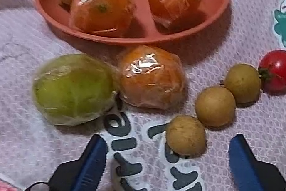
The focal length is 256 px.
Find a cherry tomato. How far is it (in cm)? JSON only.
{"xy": [280, 71], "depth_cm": 16.1}
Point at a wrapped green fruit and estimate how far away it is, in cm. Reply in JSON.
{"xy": [74, 89], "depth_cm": 12.5}
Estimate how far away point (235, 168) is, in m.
0.110
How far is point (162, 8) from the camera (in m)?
0.166
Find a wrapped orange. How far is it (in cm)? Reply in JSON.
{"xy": [152, 81], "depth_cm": 13.8}
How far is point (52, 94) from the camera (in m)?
0.122
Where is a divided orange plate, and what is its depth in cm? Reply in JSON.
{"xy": [216, 13], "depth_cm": 16.6}
